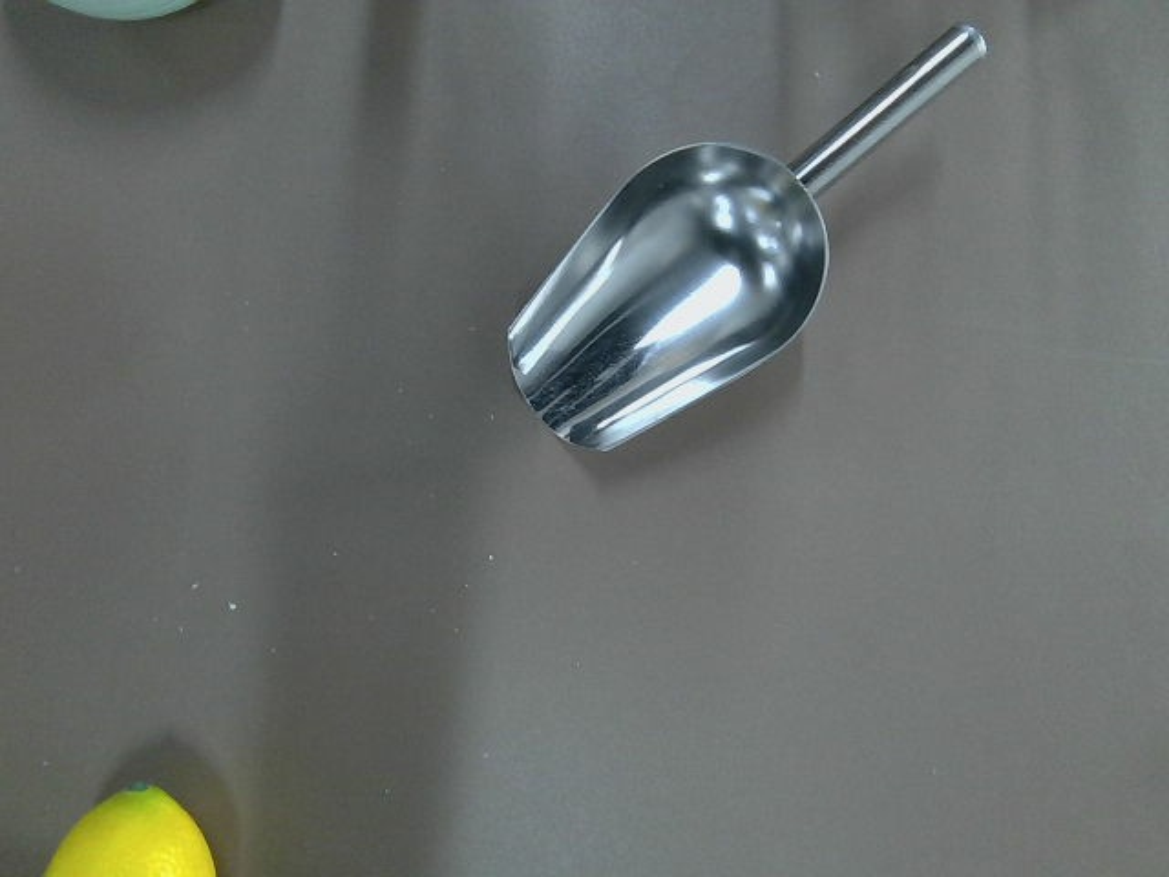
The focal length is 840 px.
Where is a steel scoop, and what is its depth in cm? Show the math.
Pixel: (667, 293)
Edges: (708, 142), (810, 312)
Apparent span = √((810 - 708)² + (312 - 142)²) = 198 px
Actual span ≈ 8.2 cm
Distance = focal length · actual span / apparent span = 840 · 8.2 / 198 = 34.8 cm
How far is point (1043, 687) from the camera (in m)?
0.372
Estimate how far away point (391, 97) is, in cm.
39.8
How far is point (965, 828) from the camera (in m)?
0.367
